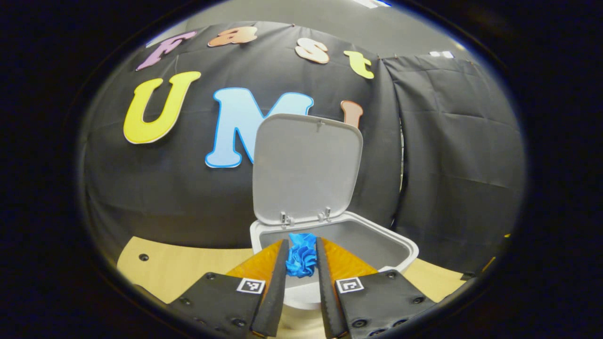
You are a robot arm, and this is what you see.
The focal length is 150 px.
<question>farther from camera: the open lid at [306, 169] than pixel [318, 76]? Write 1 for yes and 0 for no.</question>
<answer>0</answer>
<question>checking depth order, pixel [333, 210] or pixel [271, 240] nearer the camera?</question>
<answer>Pixel [271, 240].</answer>
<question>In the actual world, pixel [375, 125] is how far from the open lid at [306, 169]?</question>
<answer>77.8 cm.</answer>
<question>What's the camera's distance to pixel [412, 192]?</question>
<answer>69.1 cm.</answer>
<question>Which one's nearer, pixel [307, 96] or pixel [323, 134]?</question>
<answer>Pixel [323, 134].</answer>
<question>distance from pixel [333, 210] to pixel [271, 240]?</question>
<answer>15.4 cm.</answer>
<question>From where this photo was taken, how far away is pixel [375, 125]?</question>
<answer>80.5 cm.</answer>
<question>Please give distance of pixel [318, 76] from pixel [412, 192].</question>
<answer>89.0 cm.</answer>
